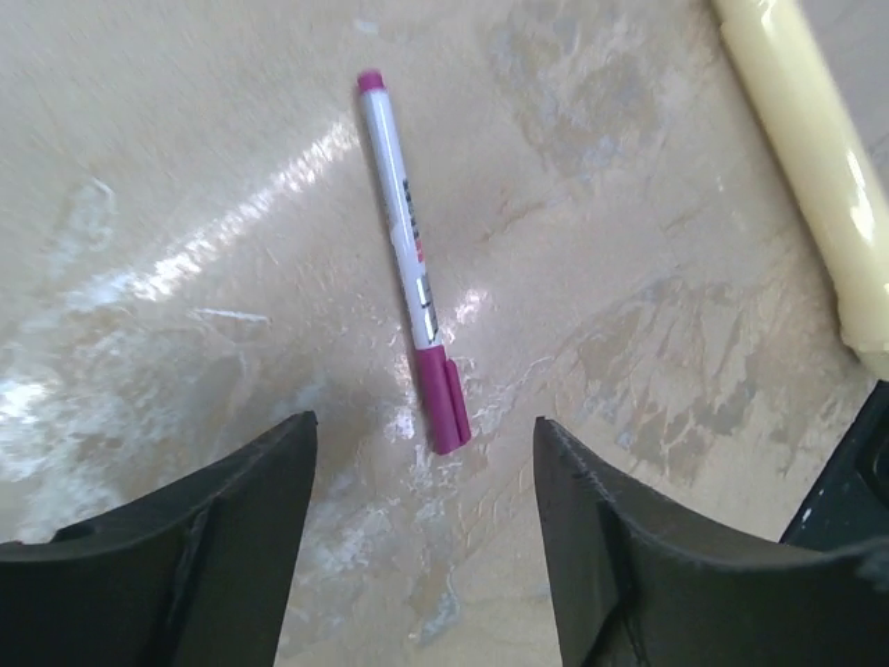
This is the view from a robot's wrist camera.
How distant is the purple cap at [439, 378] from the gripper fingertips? 2.2 inches
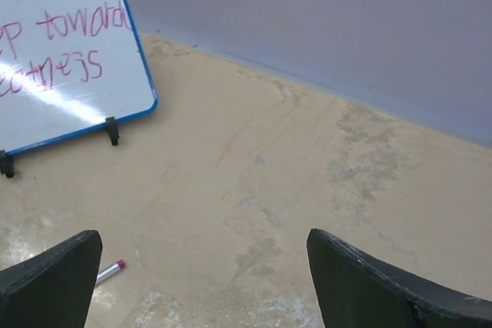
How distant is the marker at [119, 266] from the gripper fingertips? 11.9 inches
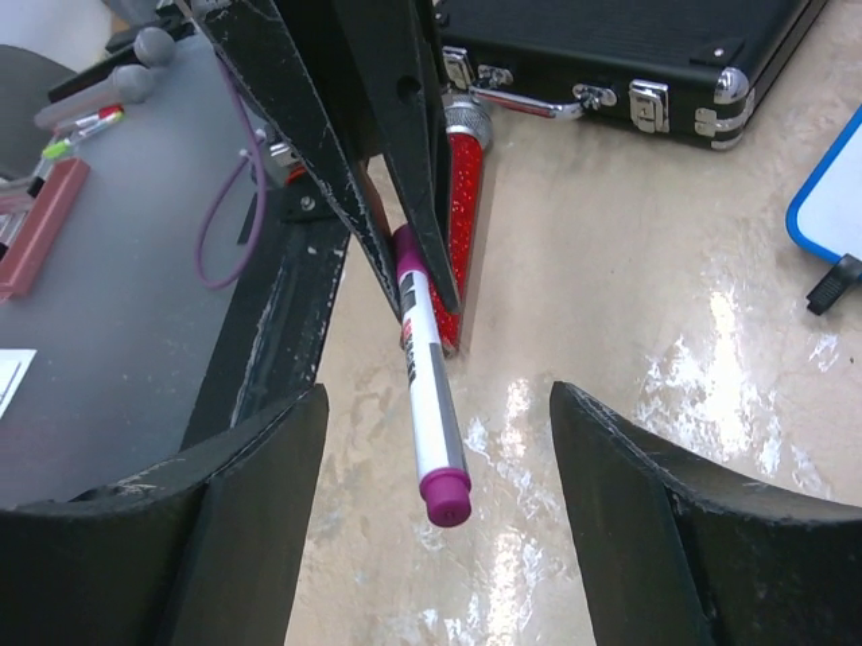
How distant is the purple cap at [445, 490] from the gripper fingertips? 1.7 inches
